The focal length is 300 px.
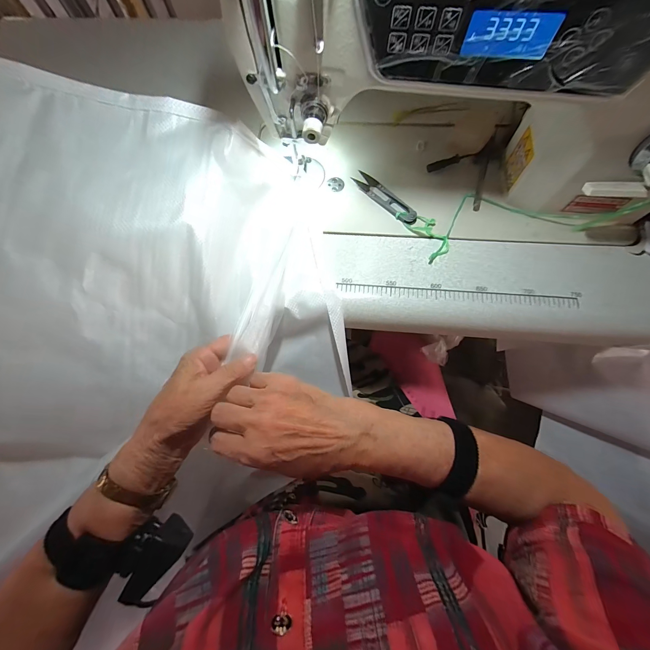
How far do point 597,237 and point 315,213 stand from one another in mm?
321

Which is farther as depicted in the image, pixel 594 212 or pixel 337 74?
pixel 594 212

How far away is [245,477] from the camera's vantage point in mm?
351

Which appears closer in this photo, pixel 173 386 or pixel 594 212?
pixel 173 386

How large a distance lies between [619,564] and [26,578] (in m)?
0.409

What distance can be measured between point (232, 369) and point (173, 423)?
63 millimetres

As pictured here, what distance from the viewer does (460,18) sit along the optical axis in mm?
194

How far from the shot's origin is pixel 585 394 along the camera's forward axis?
0.430 m

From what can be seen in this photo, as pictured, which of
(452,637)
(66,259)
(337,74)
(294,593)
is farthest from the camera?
(66,259)

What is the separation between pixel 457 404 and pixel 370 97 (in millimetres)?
752

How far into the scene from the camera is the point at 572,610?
17.7 cm

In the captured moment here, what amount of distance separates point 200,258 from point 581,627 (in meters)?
0.378

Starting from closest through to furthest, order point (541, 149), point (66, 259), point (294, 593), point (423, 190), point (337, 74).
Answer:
point (294, 593)
point (337, 74)
point (66, 259)
point (541, 149)
point (423, 190)

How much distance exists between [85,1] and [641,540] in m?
2.107

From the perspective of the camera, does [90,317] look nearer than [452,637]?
No

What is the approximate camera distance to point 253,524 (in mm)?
253

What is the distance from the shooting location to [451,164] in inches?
14.81

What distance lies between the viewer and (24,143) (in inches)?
10.81

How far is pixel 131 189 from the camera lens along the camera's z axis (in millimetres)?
284

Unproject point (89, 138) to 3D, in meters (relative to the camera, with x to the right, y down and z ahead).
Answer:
(-0.224, -0.177, 0.286)

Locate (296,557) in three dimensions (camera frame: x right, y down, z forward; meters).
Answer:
(-0.022, 0.176, 0.228)

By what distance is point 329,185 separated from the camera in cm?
38.5

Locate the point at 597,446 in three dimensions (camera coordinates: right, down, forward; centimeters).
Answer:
(40.4, 18.0, 44.6)
